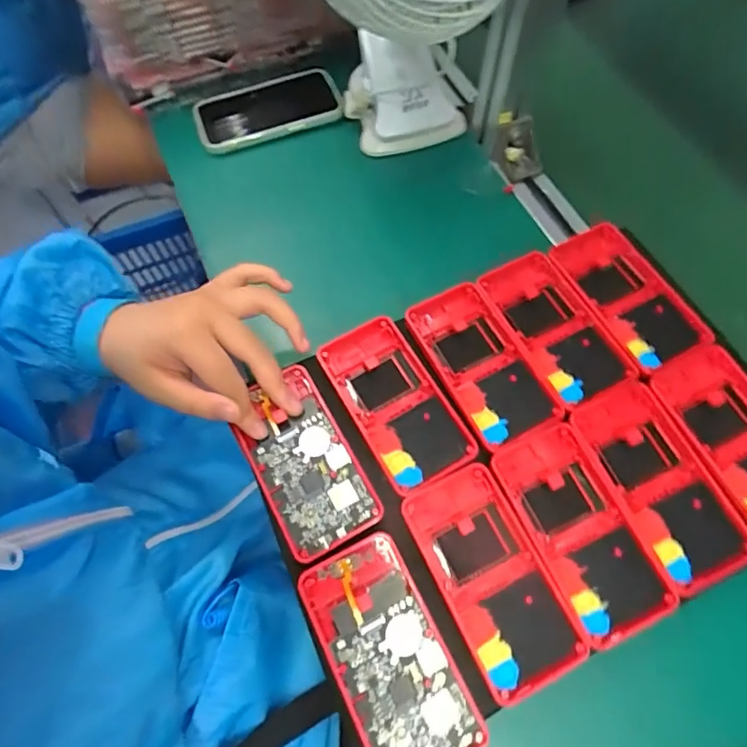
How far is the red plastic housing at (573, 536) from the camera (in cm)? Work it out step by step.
Endpoints: (528, 433), (640, 631)
Physical size ≈ 14.0 cm
Size in the image = √((640 − 528)² + (631 − 433)²) = 227 px
Focal length ≈ 490 px
Distance = focal length × physical size / size in the image = 490 × 14.0 / 227 = 30.2 cm
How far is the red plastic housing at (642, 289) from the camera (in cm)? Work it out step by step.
Endpoints: (579, 234), (680, 353)
Physical size ≈ 11.7 cm
Size in the image = √((680 − 579)² + (353 − 234)²) = 156 px
Distance = focal length × physical size / size in the image = 490 × 11.7 / 156 = 36.8 cm
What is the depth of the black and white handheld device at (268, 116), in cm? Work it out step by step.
Endpoints: (197, 132), (338, 91)
Physical size ≈ 15.3 cm
Size in the image = √((338 − 197)² + (132 − 91)²) = 147 px
Distance = focal length × physical size / size in the image = 490 × 15.3 / 147 = 51.0 cm
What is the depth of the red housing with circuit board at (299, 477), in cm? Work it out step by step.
Endpoints: (255, 385), (339, 546)
Physical size ≈ 11.9 cm
Size in the image = √((339 − 255)² + (546 − 385)²) = 182 px
Distance = focal length × physical size / size in the image = 490 × 11.9 / 182 = 32.0 cm
